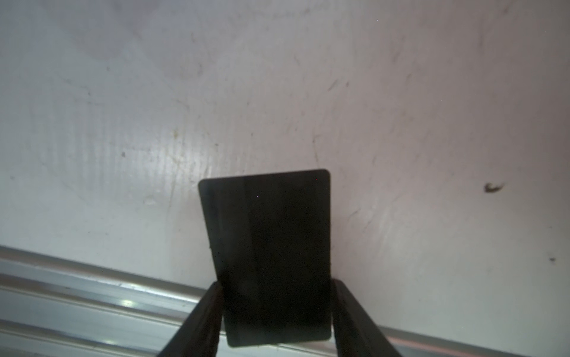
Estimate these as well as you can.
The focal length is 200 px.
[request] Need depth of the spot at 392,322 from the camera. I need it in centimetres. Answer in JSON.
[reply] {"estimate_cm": 10.1}
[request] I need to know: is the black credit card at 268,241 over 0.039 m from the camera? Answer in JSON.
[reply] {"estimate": true}
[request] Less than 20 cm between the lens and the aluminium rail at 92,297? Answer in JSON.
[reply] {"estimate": true}
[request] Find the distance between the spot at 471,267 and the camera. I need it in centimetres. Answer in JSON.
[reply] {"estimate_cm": 9.0}
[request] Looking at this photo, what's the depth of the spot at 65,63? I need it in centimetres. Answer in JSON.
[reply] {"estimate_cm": 6.9}
